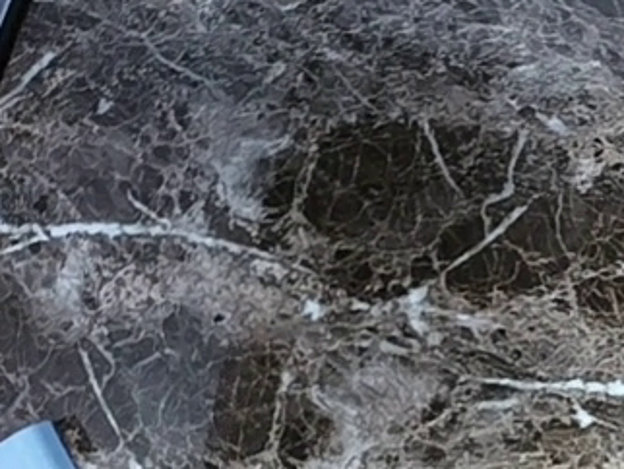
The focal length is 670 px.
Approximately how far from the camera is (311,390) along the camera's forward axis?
27.5 centimetres

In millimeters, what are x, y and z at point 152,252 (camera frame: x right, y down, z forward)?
(-71, 8, 292)

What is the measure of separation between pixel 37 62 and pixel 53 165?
5.7 centimetres

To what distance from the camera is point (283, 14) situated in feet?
0.987

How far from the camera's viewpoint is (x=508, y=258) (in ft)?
0.895

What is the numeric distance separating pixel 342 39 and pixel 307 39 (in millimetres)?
16

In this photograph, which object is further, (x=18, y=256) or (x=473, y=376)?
(x=18, y=256)

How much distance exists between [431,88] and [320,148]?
2.21 inches

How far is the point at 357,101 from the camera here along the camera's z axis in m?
0.290

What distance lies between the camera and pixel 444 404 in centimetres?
26.8

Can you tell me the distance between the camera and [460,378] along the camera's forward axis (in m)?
0.268

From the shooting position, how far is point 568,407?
0.855 feet

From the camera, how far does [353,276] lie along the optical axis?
0.280m

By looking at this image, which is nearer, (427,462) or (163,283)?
(427,462)

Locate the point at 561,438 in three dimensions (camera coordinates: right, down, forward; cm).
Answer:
(10.4, 8.7, 25.9)

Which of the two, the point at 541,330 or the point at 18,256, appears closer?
the point at 541,330

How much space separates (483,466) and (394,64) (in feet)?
0.590

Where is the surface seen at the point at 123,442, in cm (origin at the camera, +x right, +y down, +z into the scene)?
(-8.6, 9.3, 28.1)

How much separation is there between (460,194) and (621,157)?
0.076 metres

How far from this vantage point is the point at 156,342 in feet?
0.938

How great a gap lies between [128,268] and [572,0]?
9.48 inches
